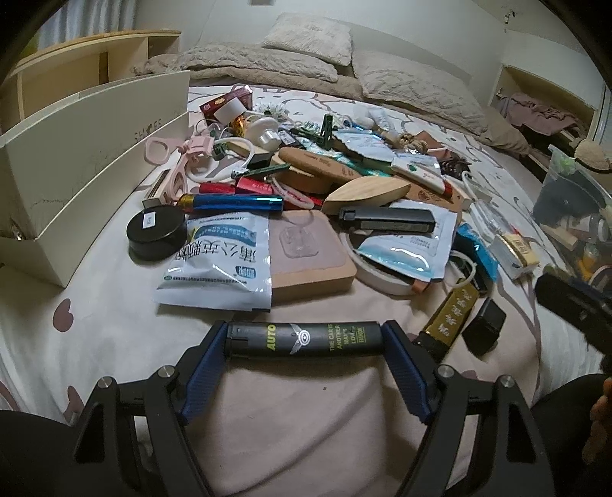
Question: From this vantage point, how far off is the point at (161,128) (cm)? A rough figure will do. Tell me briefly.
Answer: Looking through the camera, the point at (161,128) is about 22 centimeters away.

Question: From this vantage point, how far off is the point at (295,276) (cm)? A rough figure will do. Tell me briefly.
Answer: Looking through the camera, the point at (295,276) is about 14 centimeters away.

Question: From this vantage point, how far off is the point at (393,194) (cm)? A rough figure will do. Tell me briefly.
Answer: Looking through the camera, the point at (393,194) is about 21 centimeters away.

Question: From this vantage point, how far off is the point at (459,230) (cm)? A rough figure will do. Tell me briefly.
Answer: Looking through the camera, the point at (459,230) is about 18 centimeters away.

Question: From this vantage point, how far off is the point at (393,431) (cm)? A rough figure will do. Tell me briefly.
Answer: Looking through the camera, the point at (393,431) is about 9 centimeters away.

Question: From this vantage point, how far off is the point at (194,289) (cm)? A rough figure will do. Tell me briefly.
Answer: Looking through the camera, the point at (194,289) is about 12 centimeters away.

